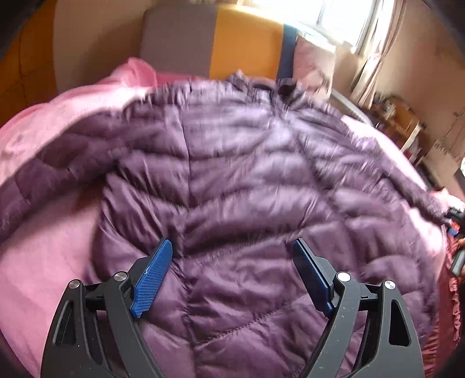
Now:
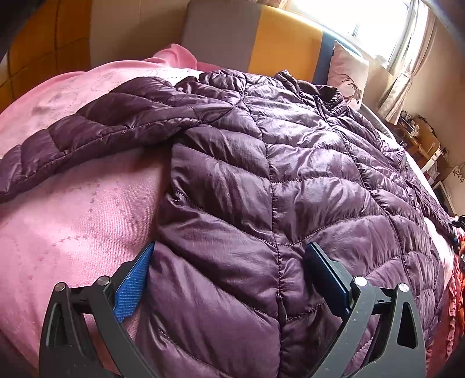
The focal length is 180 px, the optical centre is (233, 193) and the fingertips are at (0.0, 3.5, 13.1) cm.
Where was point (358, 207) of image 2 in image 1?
[294, 220]
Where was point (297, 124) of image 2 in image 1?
[238, 131]
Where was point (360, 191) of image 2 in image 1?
[302, 199]
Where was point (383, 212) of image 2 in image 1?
[336, 218]
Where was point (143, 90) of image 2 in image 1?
[84, 127]
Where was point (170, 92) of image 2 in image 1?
[108, 123]
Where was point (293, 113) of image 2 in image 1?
[235, 119]
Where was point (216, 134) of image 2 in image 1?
[140, 164]
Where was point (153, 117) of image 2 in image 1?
[89, 155]
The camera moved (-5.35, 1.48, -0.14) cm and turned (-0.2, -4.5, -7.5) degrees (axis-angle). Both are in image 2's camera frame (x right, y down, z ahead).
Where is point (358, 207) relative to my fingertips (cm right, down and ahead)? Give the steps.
Match in image 1: (294, 220)
Lens distortion: too large to triangulate
Depth by eye ≈ 13.6 cm
Right of the camera ≈ 11.5 cm
Down from the camera ≈ 1.3 cm
From the fingertips = (right, down, depth) − fingertips = (11.5, 1.3, 13.6) − (0.0, 3.5, 13.1) = (11.5, -2.2, 0.5) cm
Would the fingertips close on that exact spot? no
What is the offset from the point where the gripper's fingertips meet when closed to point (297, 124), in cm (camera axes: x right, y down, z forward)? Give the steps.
Match in image 1: (238, 131)
Lens distortion: too large to triangulate
Depth by eye ≈ 21.3 cm
Right of the camera ≈ 8.4 cm
Down from the camera ≈ -9.0 cm
From the fingertips = (right, down, depth) − fingertips = (8.4, -9.0, 21.3) − (0.0, 3.5, 13.1) = (8.4, -12.5, 8.2) cm
Would the fingertips close on that exact spot? no
